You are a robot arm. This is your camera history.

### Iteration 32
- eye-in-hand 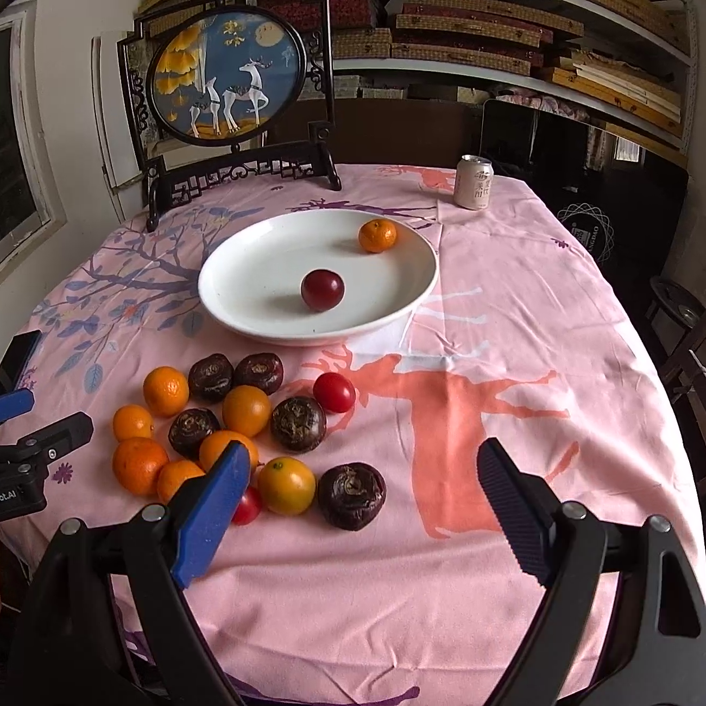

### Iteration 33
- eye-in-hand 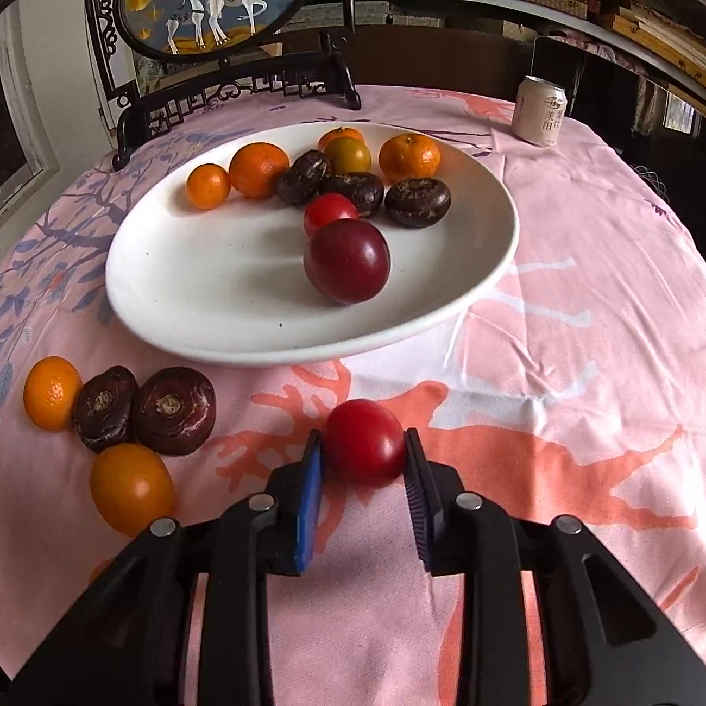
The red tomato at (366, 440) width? roughly 2.7 cm
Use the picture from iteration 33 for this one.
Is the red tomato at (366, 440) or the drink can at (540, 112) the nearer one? the red tomato
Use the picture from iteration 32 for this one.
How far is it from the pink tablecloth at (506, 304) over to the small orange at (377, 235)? roughly 16.5 cm
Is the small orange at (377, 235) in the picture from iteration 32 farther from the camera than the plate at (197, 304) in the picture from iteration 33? yes
